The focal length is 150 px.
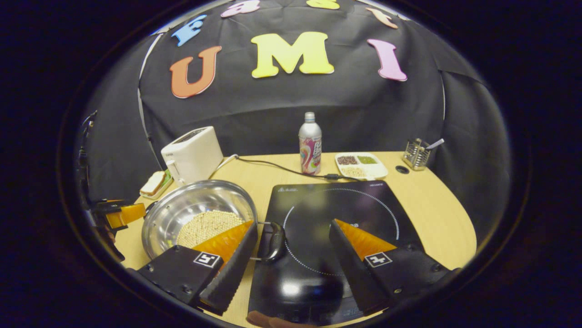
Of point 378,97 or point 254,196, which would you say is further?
point 378,97

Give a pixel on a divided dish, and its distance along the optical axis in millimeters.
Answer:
(361,165), 449 millimeters

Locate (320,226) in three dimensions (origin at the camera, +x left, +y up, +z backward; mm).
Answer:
(-49, -112, -225)

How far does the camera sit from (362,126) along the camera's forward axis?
611 mm

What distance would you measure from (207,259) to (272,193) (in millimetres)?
252

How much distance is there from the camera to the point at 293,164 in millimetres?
522

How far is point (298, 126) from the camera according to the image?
63.9cm

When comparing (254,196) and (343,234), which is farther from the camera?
(254,196)

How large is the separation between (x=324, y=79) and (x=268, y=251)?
26.74 inches

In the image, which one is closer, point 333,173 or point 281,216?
point 281,216

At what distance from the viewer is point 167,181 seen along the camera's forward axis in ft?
1.394

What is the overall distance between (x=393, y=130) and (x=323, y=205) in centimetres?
64.2

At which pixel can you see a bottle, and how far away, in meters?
[310, 145], 0.396 meters

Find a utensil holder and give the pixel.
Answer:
(417, 155)

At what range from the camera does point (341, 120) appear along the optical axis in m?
0.604

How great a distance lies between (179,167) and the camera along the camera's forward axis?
0.357 m

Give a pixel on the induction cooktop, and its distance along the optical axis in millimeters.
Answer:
(315, 237), 206 millimeters

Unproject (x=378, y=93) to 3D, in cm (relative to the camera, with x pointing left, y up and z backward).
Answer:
(-39.8, 38.5, -50.5)

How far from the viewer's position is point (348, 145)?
0.669m

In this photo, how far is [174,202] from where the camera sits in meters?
0.277

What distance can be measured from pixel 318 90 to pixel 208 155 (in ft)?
1.734
